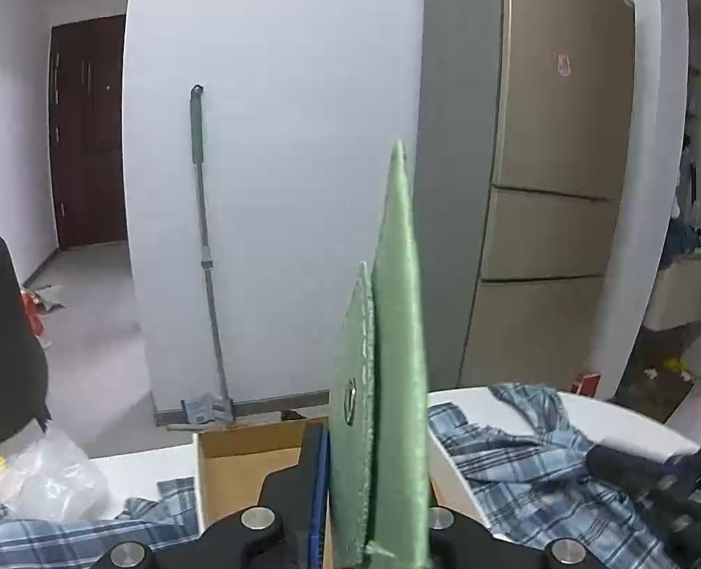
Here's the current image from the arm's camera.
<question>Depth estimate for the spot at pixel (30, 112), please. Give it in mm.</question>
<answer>2529 mm</answer>
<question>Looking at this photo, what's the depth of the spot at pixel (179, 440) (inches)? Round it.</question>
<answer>56 in</answer>
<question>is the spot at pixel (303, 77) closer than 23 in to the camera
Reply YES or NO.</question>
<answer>NO</answer>
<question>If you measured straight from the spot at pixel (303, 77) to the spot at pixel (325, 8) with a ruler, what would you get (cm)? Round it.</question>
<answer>25 cm</answer>
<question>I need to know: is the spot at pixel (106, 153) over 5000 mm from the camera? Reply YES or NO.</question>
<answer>NO</answer>
